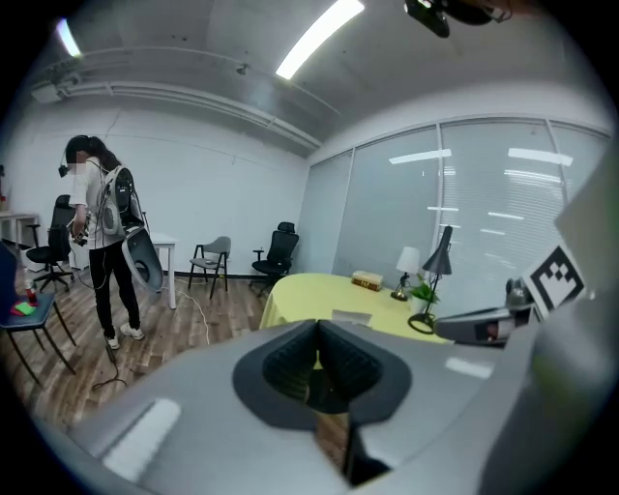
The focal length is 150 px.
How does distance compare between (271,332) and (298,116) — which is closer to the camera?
(271,332)

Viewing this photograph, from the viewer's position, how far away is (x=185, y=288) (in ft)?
5.45

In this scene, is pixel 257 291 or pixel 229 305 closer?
pixel 229 305

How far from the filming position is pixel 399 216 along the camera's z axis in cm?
126.0

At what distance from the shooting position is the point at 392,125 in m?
1.32

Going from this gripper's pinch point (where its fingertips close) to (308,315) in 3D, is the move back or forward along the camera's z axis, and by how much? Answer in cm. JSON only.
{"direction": "forward", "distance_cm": 44.4}

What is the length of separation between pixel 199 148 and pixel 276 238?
2093 mm

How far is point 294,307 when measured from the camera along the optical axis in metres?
0.60

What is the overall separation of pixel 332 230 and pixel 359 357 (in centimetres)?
199.1

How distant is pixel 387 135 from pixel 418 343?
80.41 inches

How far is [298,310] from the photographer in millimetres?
578

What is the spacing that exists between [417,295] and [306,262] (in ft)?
6.19

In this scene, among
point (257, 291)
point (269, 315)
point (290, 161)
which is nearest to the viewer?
point (269, 315)

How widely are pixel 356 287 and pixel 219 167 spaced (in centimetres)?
271.3

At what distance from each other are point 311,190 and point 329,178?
470 mm

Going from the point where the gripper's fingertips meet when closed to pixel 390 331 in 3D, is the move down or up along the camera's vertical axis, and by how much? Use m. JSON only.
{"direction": "down", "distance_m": 0.301}

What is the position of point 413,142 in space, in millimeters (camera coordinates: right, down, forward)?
(1049, -1075, 1142)

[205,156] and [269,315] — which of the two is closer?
[269,315]

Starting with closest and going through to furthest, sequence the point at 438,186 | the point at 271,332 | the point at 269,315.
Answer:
the point at 271,332 < the point at 269,315 < the point at 438,186

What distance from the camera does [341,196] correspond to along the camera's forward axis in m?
1.94

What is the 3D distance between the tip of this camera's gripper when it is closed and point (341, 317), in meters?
0.50

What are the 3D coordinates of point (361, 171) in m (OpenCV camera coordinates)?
(0.624, -0.952, 1.696)

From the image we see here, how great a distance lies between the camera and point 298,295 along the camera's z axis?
735 mm

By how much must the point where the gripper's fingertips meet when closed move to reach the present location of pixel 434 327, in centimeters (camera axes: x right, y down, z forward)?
(16.1, 6.0, 4.1)

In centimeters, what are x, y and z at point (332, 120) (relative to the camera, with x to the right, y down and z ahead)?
(38.4, -244.3, 230.0)

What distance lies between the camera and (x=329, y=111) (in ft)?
7.43

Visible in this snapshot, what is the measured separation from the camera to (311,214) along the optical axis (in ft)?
8.16
